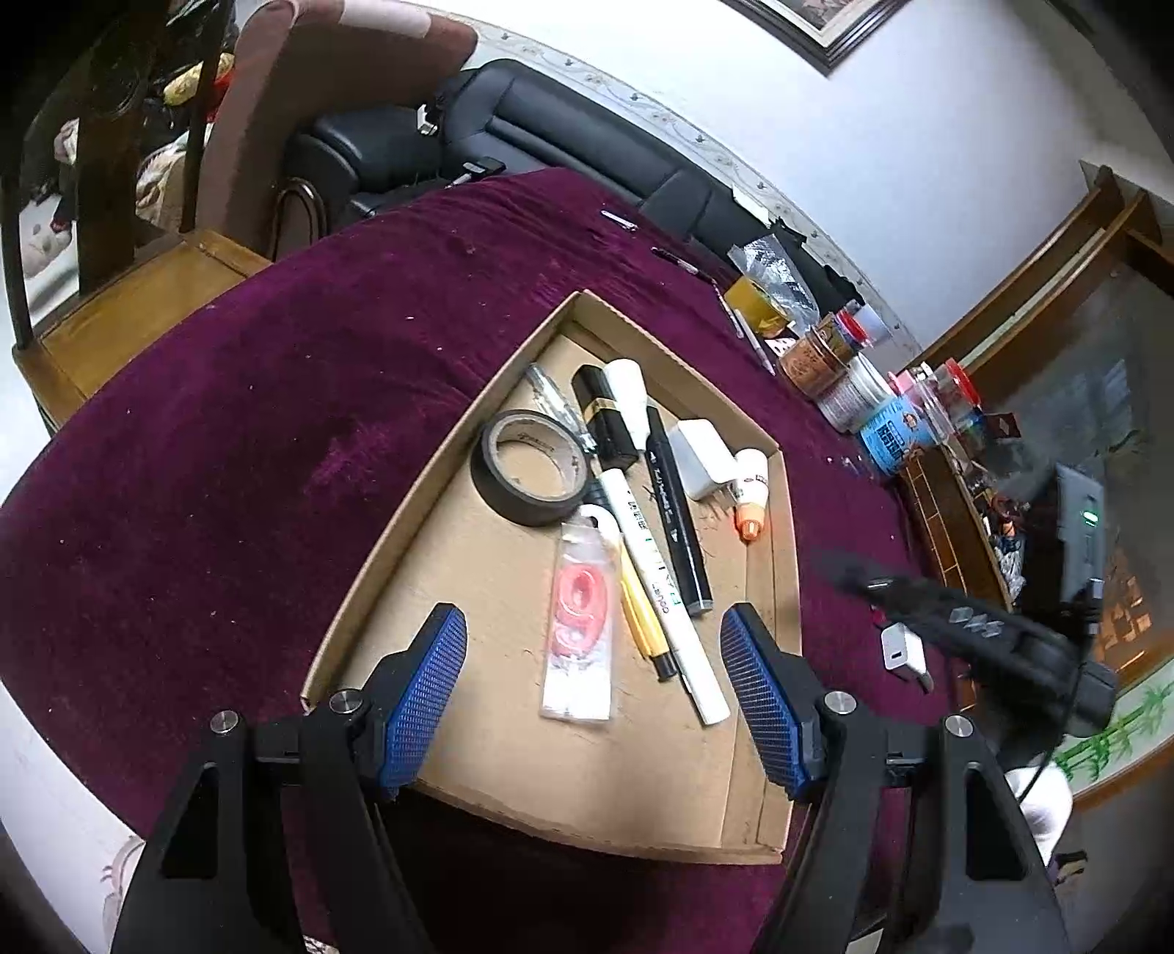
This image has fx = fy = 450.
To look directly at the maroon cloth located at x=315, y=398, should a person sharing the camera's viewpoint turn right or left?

Left.

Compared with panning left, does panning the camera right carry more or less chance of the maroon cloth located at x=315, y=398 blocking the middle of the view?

Less.

